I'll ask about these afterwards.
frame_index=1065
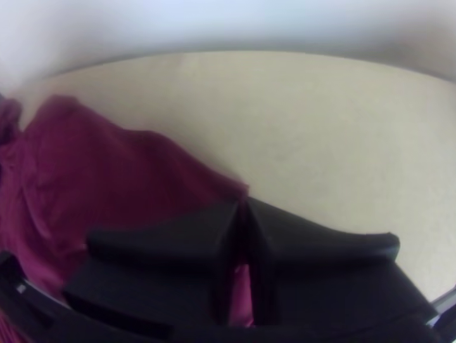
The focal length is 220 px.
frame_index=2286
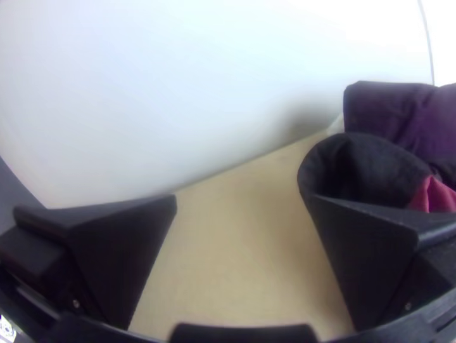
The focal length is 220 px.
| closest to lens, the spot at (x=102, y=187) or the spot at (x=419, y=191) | the spot at (x=419, y=191) |
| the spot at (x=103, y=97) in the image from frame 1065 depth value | 19.0 cm |
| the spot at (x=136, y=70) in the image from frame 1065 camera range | 19.7 cm |
